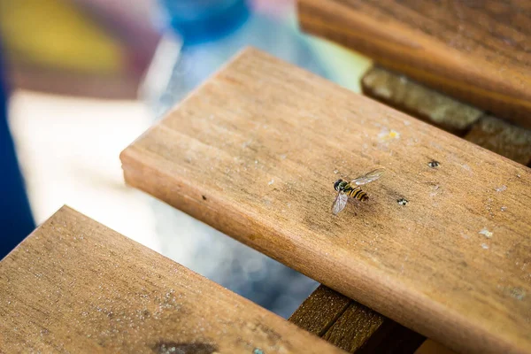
[request] how about the bee, is it farther than 600 millimetres from the camera
[reply] no
[request] Looking at this photo, what's the depth of the spot at x=73, y=276? Use mm. Digits only.
[reply] 252
[request] What is the depth value of the spot at x=382, y=138? Use mm. Digits only.
[reply] 277
[request] Guess how far the spot at x=380, y=126 is from the lens. Use mm. Digits only.
[reply] 281
[request] Based on this photo, what's the distance between the bee at pixel x=353, y=189 and the spot at x=278, y=241? Use mm. Digits only.
[reply] 23
[request] What distance is the spot at x=278, y=241 from the camera at? Use mm. Digits only.
[reply] 258
